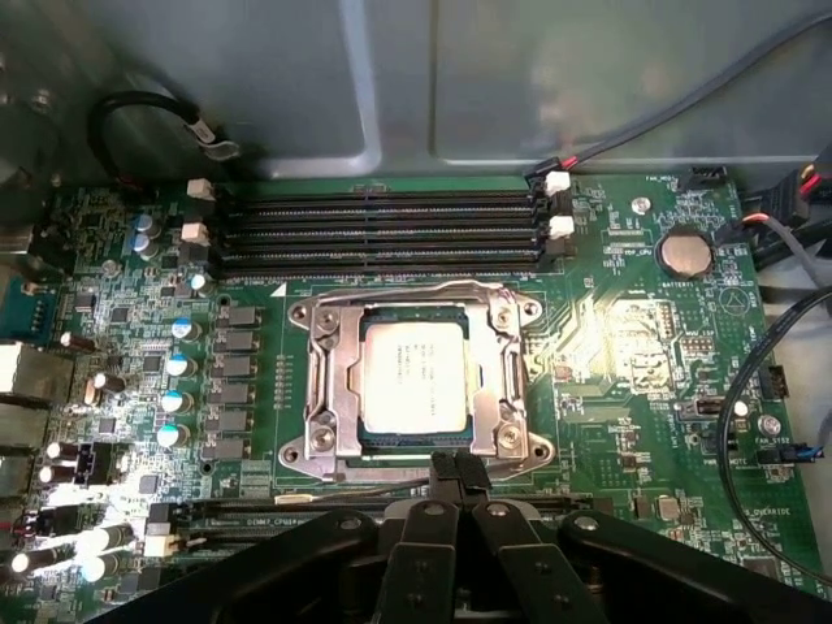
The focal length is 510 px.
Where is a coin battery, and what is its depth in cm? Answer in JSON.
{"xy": [684, 254], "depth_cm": 21.3}
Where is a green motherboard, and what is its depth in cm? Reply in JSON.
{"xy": [624, 338], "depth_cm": 20.8}
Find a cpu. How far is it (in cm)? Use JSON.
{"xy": [416, 377], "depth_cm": 19.7}
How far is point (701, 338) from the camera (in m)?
0.21
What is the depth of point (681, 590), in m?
0.08
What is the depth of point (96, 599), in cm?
18.3
